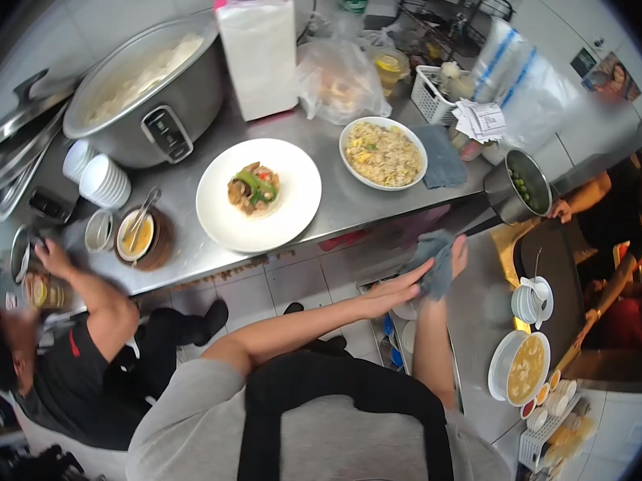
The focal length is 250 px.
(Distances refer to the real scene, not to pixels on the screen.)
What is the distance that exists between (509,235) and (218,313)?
1.29m

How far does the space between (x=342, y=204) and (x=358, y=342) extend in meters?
0.82

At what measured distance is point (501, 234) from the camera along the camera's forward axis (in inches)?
20.72

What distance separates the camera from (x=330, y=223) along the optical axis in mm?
543

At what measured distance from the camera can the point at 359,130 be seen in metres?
0.53

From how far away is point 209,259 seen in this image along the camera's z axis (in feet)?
1.58

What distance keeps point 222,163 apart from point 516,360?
0.80 meters

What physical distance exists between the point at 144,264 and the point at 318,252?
3.062 feet

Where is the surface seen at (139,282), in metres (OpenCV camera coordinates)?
(-0.414, 0.091, 0.447)

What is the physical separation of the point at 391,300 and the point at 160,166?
63.9 cm

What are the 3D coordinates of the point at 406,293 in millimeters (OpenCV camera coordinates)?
(120, 73, 325)

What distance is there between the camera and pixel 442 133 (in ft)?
1.89

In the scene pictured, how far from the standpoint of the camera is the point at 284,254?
1.30 m

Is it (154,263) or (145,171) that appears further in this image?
(145,171)

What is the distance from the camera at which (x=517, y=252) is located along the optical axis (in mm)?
512

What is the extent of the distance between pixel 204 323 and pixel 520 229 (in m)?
1.28

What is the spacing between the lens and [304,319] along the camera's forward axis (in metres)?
0.35

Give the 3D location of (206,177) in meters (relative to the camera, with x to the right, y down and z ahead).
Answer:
(-0.240, -0.135, 0.472)

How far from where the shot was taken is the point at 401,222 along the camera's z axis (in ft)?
2.81
